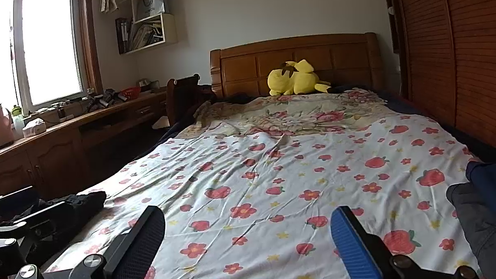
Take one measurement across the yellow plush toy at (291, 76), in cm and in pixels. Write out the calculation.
Actual span ≈ 36.0 cm
Opposite edges: (267, 79), (316, 75)
Span in pixels = √((316 − 267)² + (79 − 75)²) = 49 px
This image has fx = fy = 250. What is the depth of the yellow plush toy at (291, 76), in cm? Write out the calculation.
Distance from the camera = focal length × actual span / span in pixels = 250 × 36.0 / 49 = 183.7 cm
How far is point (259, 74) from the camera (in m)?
1.982
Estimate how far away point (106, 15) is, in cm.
183.1
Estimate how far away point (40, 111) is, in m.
1.249
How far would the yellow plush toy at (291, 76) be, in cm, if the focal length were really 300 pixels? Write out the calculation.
Distance from the camera = focal length × actual span / span in pixels = 300 × 36.0 / 49 = 220.4 cm
